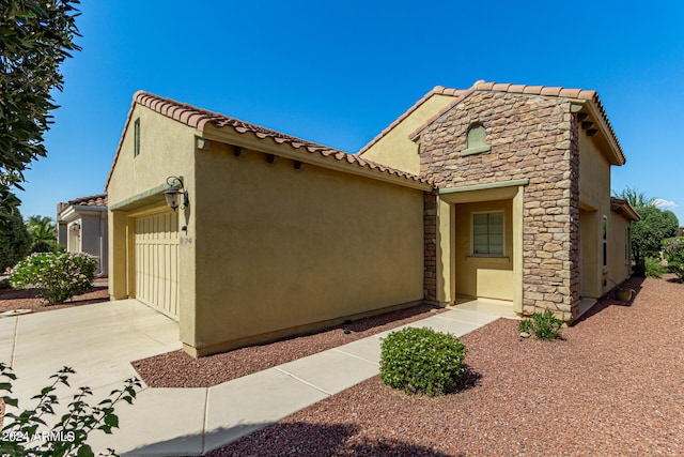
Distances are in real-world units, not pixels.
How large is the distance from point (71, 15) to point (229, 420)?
396 cm

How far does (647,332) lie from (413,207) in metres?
5.96

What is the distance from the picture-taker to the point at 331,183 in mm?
7023

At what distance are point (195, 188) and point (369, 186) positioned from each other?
429 cm

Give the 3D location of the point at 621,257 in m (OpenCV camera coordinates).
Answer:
(13.05, 1.35, 14.16)

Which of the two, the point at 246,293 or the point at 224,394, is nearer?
the point at 224,394

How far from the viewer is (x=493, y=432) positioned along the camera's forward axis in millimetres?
3133

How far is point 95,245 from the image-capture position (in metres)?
14.1

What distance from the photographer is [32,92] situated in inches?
80.9

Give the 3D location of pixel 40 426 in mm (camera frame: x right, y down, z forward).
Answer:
(-3290, 2155, 3305)

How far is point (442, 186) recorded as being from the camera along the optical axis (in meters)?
9.08

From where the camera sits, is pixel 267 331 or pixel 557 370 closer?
pixel 557 370

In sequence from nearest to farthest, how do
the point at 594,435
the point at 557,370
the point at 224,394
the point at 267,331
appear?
1. the point at 594,435
2. the point at 224,394
3. the point at 557,370
4. the point at 267,331

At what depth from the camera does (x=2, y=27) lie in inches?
63.4

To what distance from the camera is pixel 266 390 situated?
4.05 metres

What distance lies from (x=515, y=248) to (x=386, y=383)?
551 centimetres

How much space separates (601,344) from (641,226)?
20835 millimetres

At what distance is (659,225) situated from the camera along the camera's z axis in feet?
66.1

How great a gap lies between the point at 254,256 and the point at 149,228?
497 cm

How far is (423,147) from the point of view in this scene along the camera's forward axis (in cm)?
967

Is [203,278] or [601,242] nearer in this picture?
[203,278]

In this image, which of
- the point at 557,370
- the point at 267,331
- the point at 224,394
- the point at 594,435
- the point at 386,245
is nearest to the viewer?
the point at 594,435

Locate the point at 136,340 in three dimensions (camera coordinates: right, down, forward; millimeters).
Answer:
(-3954, 2157, 5828)
